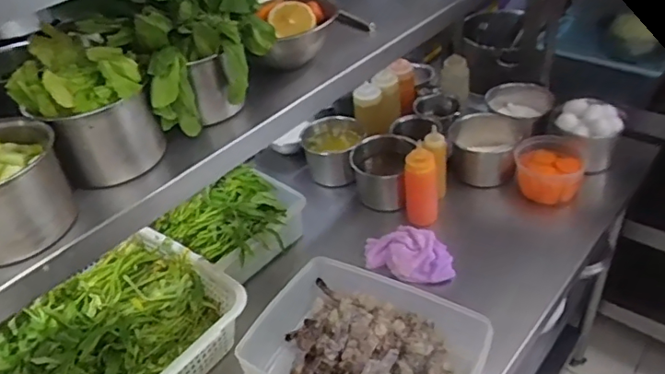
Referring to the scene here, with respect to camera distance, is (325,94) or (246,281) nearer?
(325,94)

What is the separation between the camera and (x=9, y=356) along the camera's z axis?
29.63 inches

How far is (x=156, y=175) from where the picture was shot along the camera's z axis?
58.2 centimetres

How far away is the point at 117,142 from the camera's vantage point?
1.775 feet

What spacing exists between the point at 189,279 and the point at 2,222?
507 mm

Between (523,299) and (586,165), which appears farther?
(523,299)

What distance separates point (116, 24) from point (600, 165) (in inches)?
39.11

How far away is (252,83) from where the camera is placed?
63.4 centimetres

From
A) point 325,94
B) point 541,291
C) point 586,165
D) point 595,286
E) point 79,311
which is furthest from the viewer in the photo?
point 595,286

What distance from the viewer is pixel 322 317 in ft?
2.981

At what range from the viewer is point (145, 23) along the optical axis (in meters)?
0.516

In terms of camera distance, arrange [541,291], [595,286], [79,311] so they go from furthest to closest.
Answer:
[595,286] > [541,291] > [79,311]

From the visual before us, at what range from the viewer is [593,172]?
3.746 feet

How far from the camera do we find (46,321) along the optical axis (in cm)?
80.2

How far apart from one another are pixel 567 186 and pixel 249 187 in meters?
0.614

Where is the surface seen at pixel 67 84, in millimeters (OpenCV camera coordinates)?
(-239, -93, 486)

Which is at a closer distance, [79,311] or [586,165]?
[79,311]

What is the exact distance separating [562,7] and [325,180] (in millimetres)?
813

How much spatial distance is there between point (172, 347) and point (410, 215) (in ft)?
1.835

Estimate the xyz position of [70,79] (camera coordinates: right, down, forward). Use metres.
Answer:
(-0.237, -0.097, 0.488)

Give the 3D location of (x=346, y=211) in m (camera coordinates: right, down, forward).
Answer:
(0.031, 0.053, 1.167)

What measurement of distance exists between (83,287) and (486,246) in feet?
2.702

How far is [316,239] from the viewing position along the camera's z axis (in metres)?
1.227
